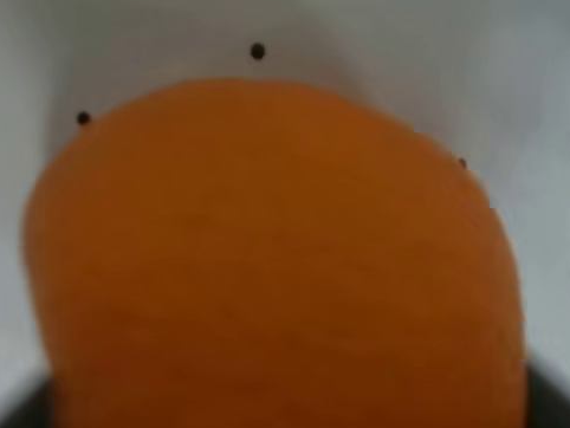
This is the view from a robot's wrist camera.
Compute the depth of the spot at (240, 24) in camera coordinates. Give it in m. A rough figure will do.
0.12 meters

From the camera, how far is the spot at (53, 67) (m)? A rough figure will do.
0.12 meters

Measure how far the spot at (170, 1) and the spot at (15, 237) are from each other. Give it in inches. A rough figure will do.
2 inches

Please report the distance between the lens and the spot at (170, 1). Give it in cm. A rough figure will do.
12 centimeters

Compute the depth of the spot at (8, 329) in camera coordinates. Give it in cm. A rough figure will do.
14 centimeters

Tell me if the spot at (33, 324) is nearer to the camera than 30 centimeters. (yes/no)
Yes

